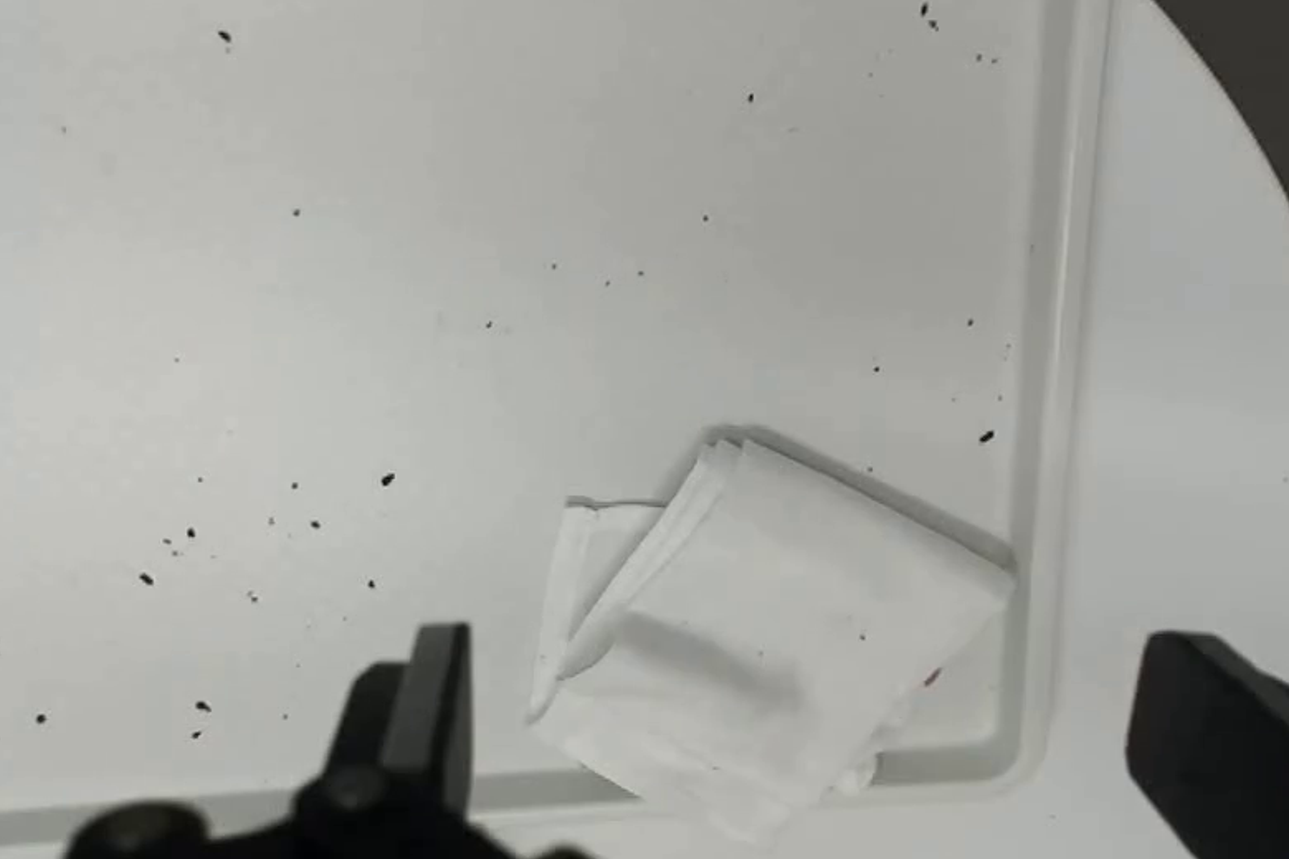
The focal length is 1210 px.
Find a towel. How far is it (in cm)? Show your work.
Position in the image: (784, 585)
Endpoints: (553, 549), (911, 708)
Size in pixels = sqrt((911 - 553)^2 + (708 - 549)^2) = 392 px
Actual size ≈ 19.2 cm
Depth = focal length * actual size / size in pixels = 1210 * 19.2 / 392 = 59.3 cm
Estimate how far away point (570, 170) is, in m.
0.492
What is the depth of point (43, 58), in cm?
47.2
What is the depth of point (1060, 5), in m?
0.461
